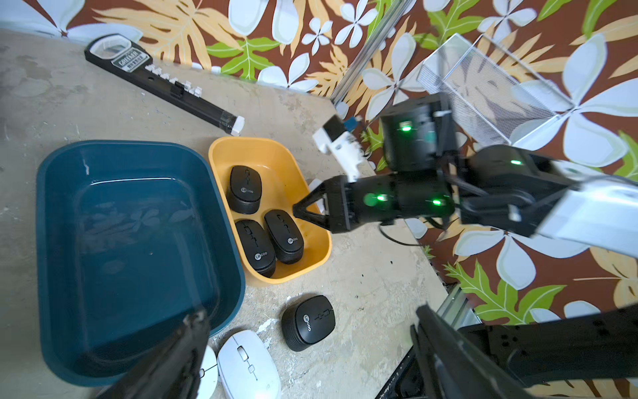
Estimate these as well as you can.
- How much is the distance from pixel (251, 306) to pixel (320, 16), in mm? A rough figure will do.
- Somewhere around 673 mm.
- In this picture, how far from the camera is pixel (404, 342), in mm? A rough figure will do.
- Pixel (404, 342) sits about 451 mm away.
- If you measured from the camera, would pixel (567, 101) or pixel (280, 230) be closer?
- Pixel (280, 230) is in front.
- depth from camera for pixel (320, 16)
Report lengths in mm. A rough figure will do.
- I'd say 602 mm.
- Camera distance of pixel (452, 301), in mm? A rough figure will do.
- Estimated at 613 mm.
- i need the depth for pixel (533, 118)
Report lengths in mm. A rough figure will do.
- The depth is 507 mm.
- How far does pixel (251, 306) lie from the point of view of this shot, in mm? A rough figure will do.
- Pixel (251, 306) sits about 329 mm away.
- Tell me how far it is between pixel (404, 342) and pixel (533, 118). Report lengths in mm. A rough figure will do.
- Best guess: 545 mm.
